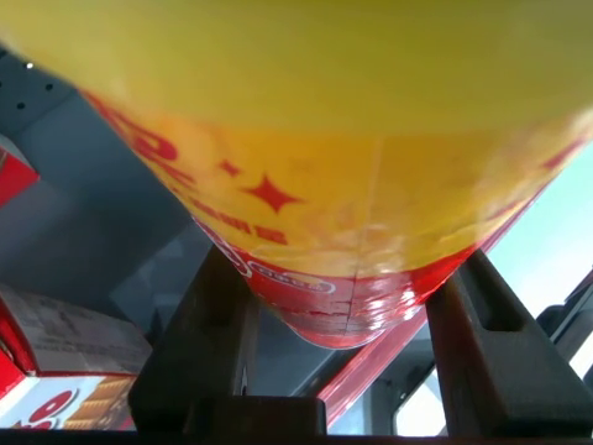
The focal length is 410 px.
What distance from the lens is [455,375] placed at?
0.267ft

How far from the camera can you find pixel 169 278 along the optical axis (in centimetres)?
25.6

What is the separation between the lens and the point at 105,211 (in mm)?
278

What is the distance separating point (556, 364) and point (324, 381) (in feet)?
0.56

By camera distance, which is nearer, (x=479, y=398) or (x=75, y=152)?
(x=479, y=398)

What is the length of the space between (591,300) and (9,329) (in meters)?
0.41

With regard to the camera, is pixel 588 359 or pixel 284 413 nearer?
pixel 284 413

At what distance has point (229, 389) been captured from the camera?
0.222ft

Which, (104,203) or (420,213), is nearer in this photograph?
(420,213)

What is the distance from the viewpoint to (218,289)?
0.288 feet

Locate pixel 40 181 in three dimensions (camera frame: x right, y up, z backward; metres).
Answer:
(-0.180, 0.029, -0.288)

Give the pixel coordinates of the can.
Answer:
[342, 147]

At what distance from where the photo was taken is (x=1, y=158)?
0.856 ft

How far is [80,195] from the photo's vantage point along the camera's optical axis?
283 millimetres

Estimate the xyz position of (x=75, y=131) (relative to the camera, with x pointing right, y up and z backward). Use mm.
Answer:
(-162, 67, -303)

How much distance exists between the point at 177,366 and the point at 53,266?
0.779 ft

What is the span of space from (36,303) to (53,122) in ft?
0.69

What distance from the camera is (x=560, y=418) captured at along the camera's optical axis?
6.1 cm
